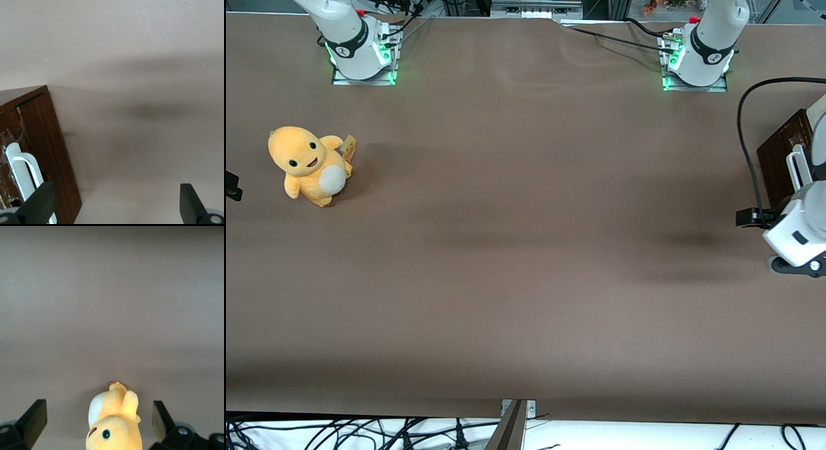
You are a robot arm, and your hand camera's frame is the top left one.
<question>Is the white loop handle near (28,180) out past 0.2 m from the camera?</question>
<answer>yes</answer>
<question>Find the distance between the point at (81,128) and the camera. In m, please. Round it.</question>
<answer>About 0.52 m.</answer>
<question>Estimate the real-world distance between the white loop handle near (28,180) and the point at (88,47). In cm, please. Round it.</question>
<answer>They're about 28 cm apart.</answer>
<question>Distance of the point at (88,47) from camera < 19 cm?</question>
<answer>no</answer>
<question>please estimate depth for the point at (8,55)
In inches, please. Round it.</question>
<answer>I'd say 19 in.</answer>
